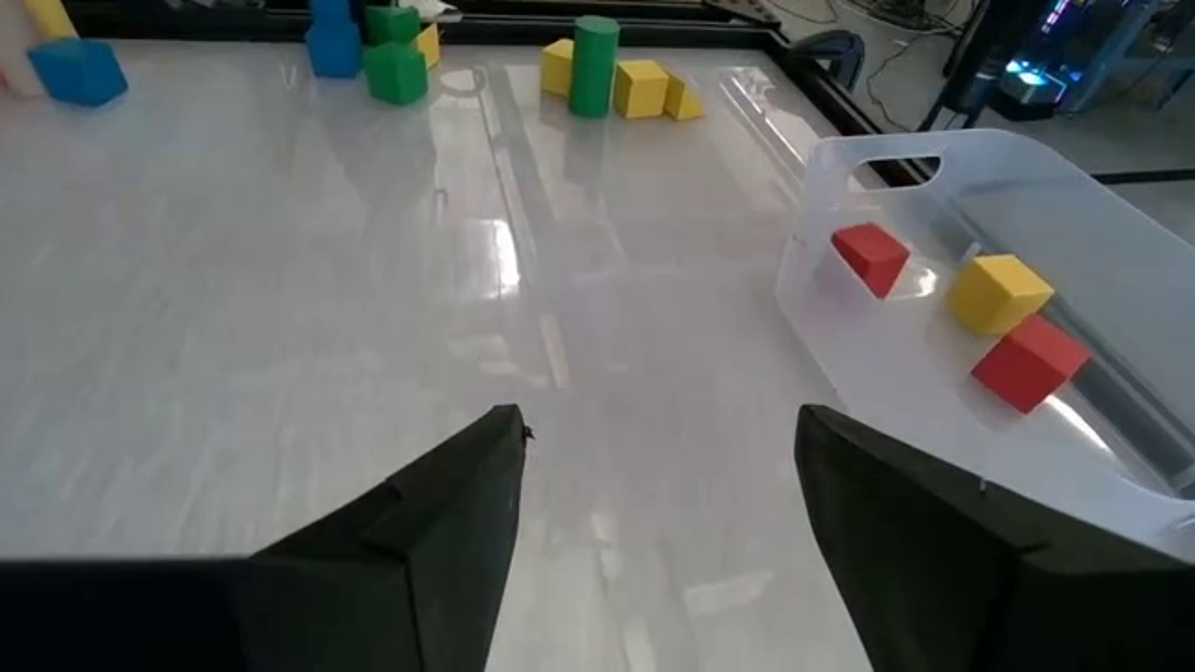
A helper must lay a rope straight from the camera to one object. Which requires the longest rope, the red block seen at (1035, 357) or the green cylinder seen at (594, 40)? the green cylinder
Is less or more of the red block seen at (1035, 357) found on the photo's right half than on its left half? more
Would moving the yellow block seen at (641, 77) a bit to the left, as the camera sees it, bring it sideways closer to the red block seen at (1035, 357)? no
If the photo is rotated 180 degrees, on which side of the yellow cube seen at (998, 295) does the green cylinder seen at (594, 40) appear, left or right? right
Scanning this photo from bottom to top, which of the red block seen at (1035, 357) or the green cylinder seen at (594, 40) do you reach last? the green cylinder
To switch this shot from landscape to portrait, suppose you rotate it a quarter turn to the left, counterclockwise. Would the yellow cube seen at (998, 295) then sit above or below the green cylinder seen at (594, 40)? above
